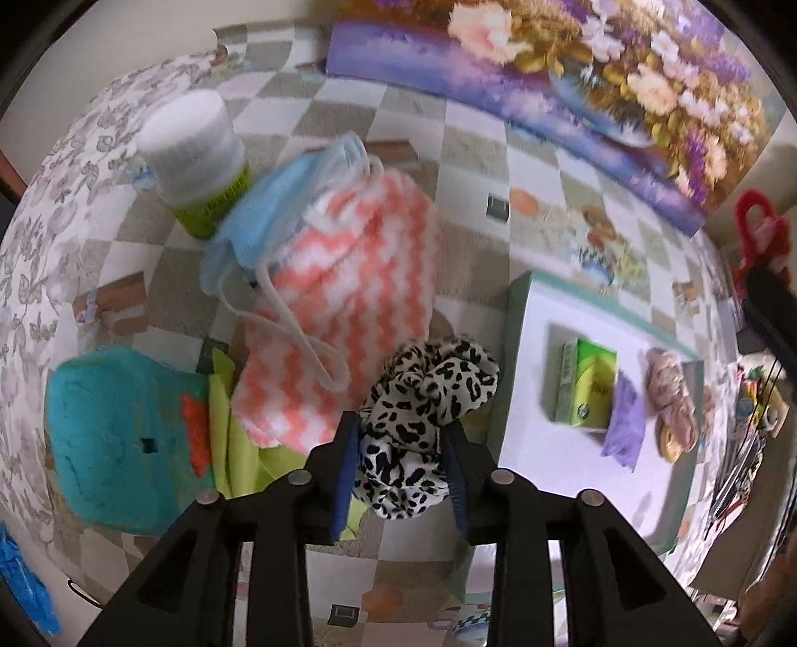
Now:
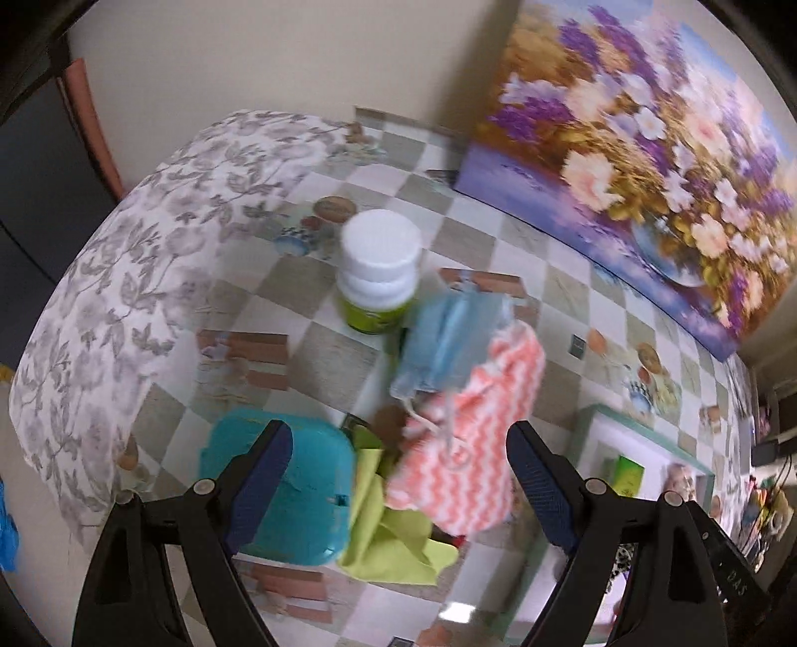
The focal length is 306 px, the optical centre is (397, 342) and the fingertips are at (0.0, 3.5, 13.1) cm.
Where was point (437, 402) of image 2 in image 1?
[267, 290]
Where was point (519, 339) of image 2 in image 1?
[374, 184]
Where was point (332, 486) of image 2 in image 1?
[135, 429]
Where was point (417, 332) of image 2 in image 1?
[233, 210]
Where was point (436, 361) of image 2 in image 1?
[253, 235]
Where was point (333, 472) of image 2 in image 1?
[131, 409]
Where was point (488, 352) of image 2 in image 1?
[323, 205]
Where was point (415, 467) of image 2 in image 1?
[253, 383]
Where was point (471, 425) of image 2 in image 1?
[324, 313]
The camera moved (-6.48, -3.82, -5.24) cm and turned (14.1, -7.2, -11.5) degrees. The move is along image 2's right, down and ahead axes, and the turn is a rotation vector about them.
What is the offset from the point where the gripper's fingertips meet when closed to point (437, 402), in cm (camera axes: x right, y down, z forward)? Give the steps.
Same point in image 1: (267, 290)
Lens distortion: small
With the camera's turn undone = (267, 290) rotated by (-14.1, 7.2, 11.5) degrees = (317, 346)
Shift in x = 317 - 437 = -120 px
Pixels from centre = 317 - 397 = -80 px
Depth = (focal length × move right - pixels from centre × move ahead) / shift = (306 × (-6.48) - (-80) × (-5.24)) / (-120) = (-1982.88 - 419.2) / (-120) = -2402.08 / (-120) = 20.0 cm
Right of the camera = (x - centre x) × depth / focal length = (437 - 397) × 20.0 / 306 = 2.6 cm
Down from the camera = (y - centre y) × depth / focal length = (402 - 342) × 20.0 / 306 = 3.9 cm
From the fingertips = (right, down, depth) - fingertips = (2.6, 3.9, 20.0) - (0.0, 3.5, 13.1) = (2.6, 0.4, 6.9) cm
Would the fingertips close on that exact spot? no
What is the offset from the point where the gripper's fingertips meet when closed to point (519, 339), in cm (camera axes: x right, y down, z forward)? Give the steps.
Same point in image 1: (374, 184)
Lens distortion: too large to triangulate
Depth by eye ≈ 20.4 cm
Right of the camera ≈ 8.7 cm
Down from the camera ≈ -0.2 cm
From the fingertips = (right, down, depth) - fingertips = (8.7, -0.2, 20.4) - (0.0, 3.5, 13.1) = (8.7, -3.7, 7.3) cm
Would the fingertips close on that exact spot? no
